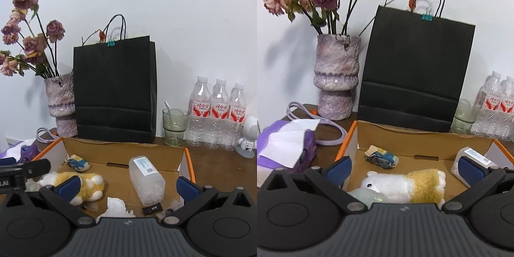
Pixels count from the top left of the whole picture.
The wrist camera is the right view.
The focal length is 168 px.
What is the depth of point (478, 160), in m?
0.279
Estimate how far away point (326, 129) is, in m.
0.402
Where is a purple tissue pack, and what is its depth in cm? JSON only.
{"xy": [279, 152], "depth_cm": 18.6}
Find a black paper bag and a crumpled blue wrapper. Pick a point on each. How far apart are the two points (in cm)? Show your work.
Black paper bag: pixel (417, 71), depth ≈ 39.8 cm
Crumpled blue wrapper: pixel (381, 156), depth ≈ 31.0 cm
Gap across the image ≈ 20.0 cm
Depth gap = 39.8 - 31.0 = 8.8 cm
Total distance = √(gap across the image² + depth gap²) = √(20.0² + 8.8²) = 21.9 cm
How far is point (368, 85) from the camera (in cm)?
40.6
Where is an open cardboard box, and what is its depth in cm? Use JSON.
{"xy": [426, 143], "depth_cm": 35.2}
